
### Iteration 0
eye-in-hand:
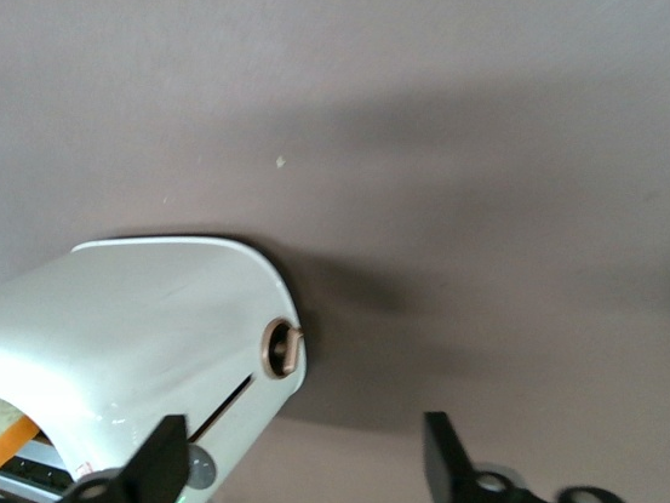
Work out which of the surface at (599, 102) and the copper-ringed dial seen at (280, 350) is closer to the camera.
The surface at (599, 102).

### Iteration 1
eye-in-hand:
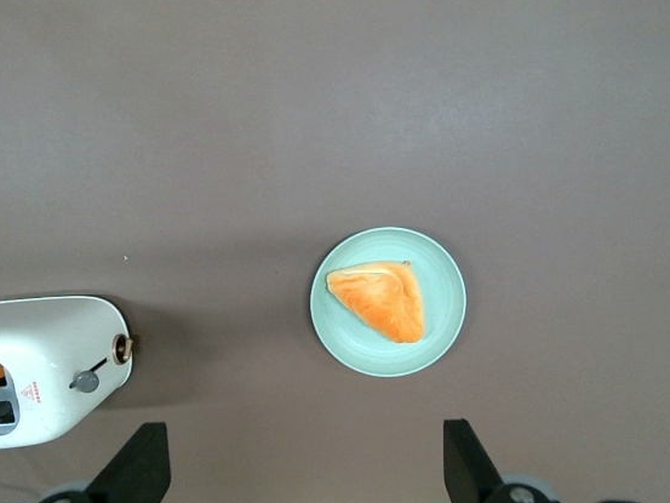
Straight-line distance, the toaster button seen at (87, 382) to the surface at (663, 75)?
30.0 inches.
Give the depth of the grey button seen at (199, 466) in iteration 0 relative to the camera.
8.3 inches.
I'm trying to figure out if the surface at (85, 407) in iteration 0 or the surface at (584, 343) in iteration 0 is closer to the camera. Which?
The surface at (85, 407) in iteration 0.
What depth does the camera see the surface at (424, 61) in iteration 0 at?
9.4 inches.
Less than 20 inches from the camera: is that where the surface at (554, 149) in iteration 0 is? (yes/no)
Yes.
